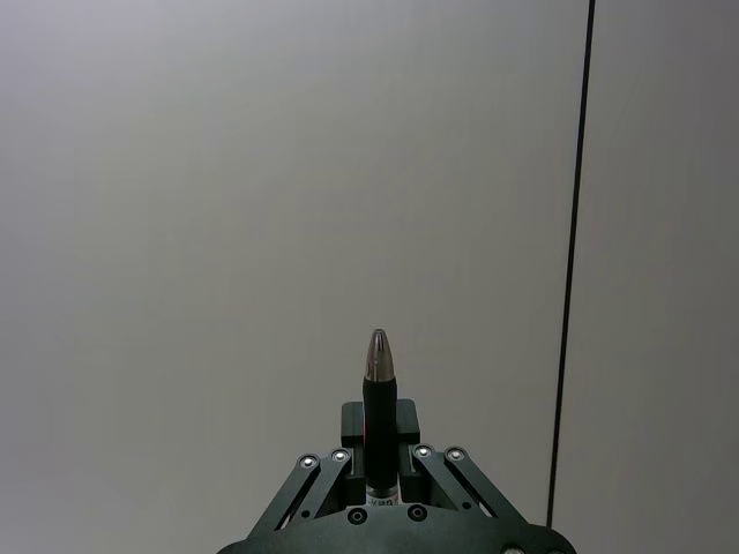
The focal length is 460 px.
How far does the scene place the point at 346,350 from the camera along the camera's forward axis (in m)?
0.378

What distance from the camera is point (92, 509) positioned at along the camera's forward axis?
17.71 inches

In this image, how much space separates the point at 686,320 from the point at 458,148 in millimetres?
202

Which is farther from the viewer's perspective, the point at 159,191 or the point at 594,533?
the point at 159,191

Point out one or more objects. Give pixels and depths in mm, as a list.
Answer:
- slim dark pen (378, 387): 140 mm

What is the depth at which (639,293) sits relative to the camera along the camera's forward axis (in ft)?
1.047

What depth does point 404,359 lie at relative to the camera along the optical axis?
36.5cm

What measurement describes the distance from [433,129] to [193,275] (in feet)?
0.808

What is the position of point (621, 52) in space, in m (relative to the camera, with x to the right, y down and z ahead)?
(0.182, -0.161, 0.321)

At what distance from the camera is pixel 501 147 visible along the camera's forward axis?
343mm

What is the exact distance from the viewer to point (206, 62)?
0.407m

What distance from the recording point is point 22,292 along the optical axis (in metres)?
0.467

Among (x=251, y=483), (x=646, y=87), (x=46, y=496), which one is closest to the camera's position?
(x=646, y=87)

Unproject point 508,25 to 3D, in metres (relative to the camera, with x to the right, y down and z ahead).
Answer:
(0.108, -0.190, 0.340)

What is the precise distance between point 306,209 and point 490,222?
15.0 cm

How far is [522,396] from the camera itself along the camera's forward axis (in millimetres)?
342

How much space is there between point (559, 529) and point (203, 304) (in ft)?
1.126

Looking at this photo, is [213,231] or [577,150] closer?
[577,150]
